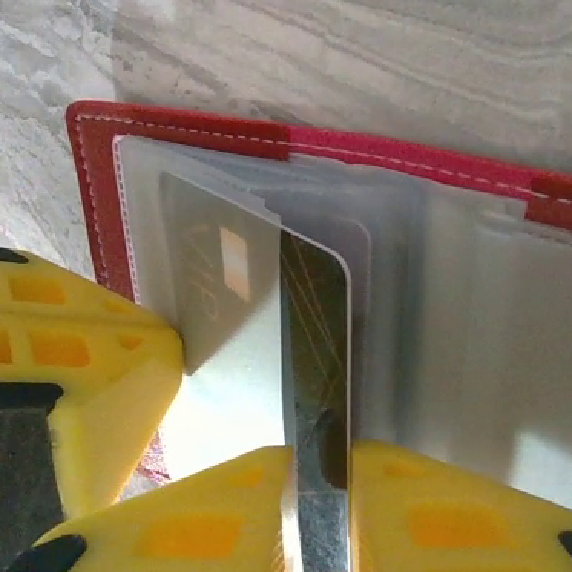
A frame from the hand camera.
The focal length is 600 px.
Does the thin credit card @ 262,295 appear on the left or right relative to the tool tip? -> Pretty sure it's left.
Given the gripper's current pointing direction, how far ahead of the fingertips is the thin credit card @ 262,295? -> About 2.4 centimetres.
